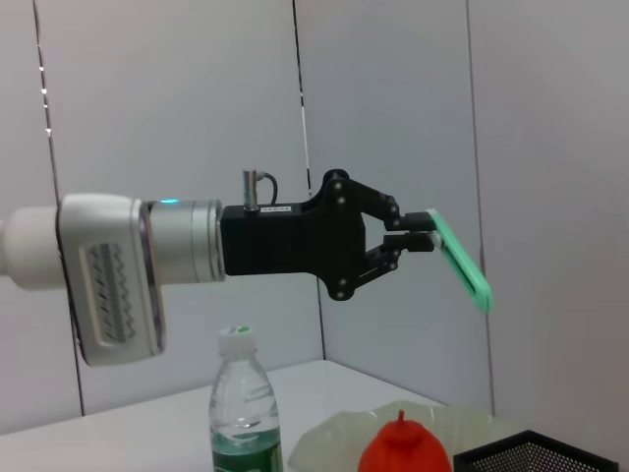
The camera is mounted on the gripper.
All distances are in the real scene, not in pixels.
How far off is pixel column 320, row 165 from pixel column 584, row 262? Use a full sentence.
The 3D distance between pixel column 584, row 262 and pixel column 320, row 165 comes to 51.4 cm.
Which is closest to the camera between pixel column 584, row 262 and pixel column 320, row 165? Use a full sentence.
In this photo, of pixel column 584, row 262 and pixel column 320, row 165, the one closer to the camera is pixel column 584, row 262.
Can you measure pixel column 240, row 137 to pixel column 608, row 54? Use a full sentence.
The Euclidean distance from pixel column 240, row 137 to pixel column 608, row 54 measures 59.2 cm.
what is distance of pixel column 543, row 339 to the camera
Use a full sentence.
In camera coordinates, pixel column 543, row 339 has a depth of 63.5 cm.
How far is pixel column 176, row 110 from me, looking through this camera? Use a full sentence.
The camera depth at pixel column 176, row 110 is 93.2 cm.
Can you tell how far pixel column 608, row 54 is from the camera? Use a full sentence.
From the viewpoint of this photo, pixel column 608, row 54 is 53.7 cm away.
